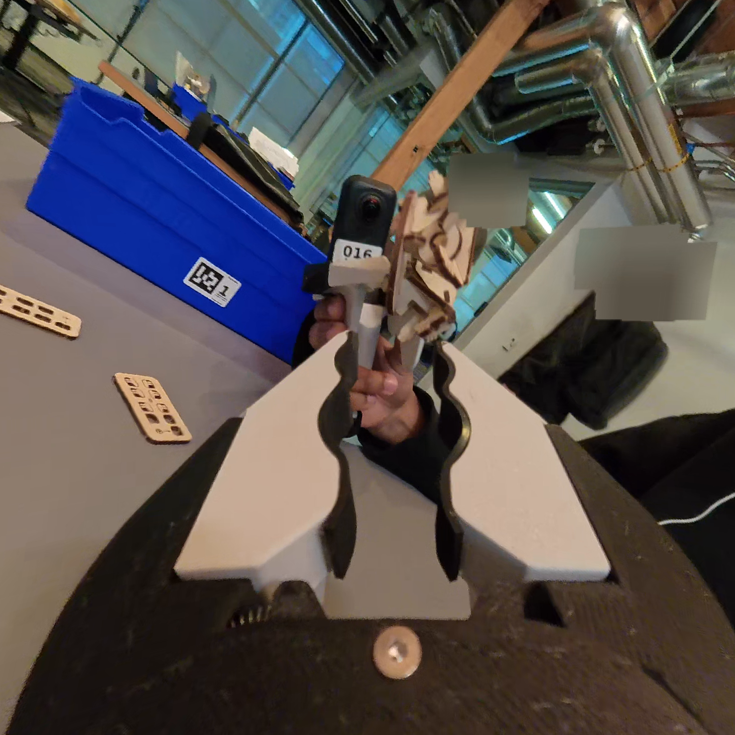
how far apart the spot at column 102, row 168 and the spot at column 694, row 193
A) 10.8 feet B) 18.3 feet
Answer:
A
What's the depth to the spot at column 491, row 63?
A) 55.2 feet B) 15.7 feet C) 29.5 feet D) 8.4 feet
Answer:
D
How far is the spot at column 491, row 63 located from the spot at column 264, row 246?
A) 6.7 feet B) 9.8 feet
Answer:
B
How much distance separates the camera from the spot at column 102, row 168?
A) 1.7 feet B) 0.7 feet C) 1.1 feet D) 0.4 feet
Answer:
C
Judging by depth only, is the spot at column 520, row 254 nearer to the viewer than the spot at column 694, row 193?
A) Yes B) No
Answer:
B
